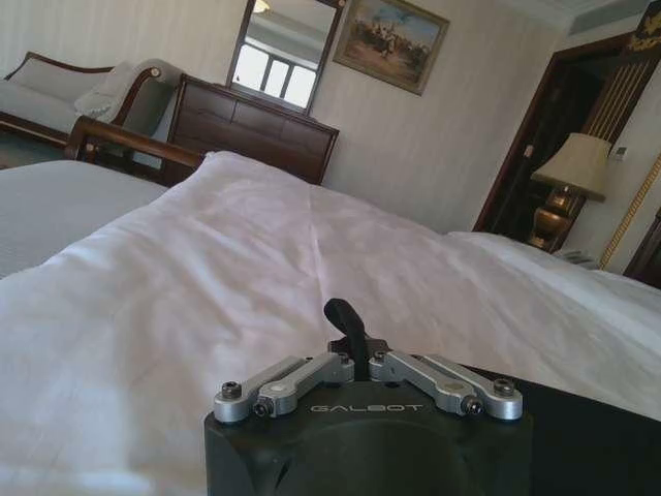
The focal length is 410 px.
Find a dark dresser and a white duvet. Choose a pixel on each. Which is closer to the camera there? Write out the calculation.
Dark dresser: at (214, 119), depth ≈ 284.2 cm
White duvet: at (205, 286), depth ≈ 43.5 cm
Comparison: 43.5 < 284.2
Answer: white duvet
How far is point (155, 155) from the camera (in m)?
1.49
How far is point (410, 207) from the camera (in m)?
3.69
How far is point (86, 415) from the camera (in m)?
0.23
